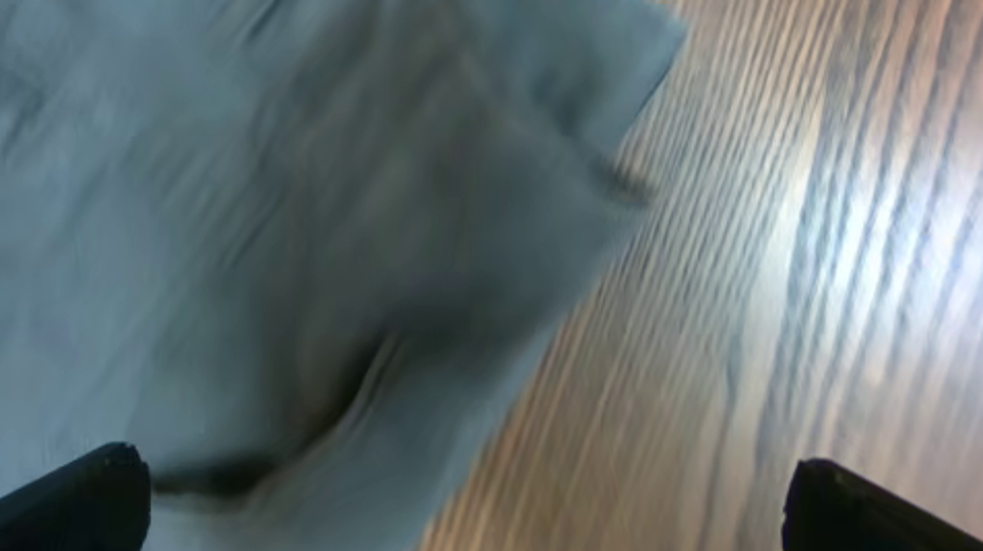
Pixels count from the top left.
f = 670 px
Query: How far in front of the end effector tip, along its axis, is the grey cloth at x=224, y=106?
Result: About 10.2 centimeters.
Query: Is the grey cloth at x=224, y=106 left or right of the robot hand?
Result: Left.
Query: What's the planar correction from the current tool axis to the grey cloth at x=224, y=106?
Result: Left: 6.4 centimeters, then up: 2.8 centimeters.
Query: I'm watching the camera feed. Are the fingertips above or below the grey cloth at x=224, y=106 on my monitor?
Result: Below.
